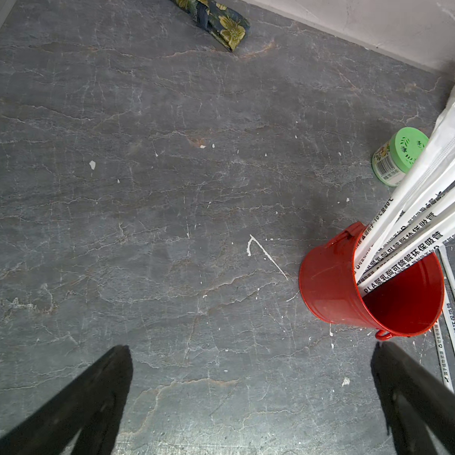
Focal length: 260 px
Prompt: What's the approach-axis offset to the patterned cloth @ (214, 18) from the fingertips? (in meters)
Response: About 0.382 metres.

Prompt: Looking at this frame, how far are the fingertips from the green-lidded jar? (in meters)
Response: About 0.347 metres.

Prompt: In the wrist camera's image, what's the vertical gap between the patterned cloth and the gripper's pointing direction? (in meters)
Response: Up: 0.161 metres.

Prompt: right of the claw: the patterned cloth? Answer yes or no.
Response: No.

